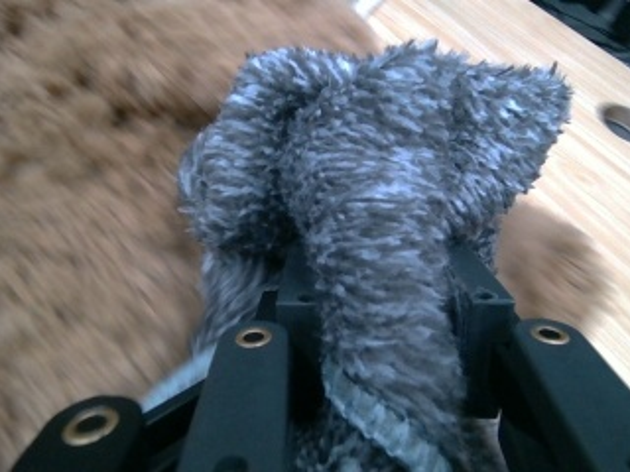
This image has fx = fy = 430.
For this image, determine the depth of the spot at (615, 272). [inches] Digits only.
10.3
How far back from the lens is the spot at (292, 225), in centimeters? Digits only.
10.4
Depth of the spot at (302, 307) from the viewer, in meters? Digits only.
0.076
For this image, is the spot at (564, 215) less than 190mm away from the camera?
nope
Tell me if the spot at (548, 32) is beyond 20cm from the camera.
yep
